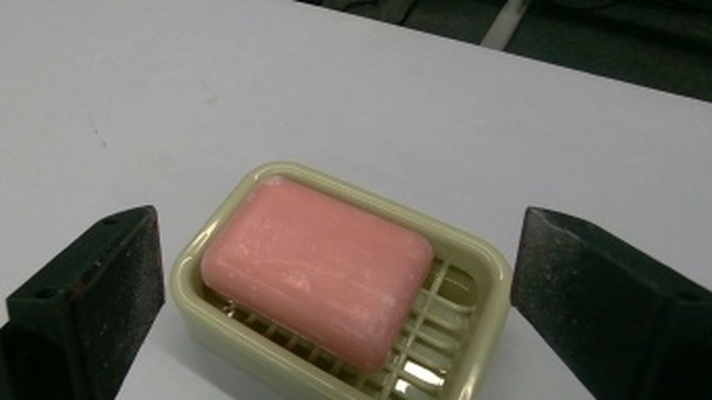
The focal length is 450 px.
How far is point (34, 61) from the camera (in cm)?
32.2
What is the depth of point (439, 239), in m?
0.185
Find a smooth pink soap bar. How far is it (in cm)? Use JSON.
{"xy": [312, 262], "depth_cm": 16.4}
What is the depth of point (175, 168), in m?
0.255
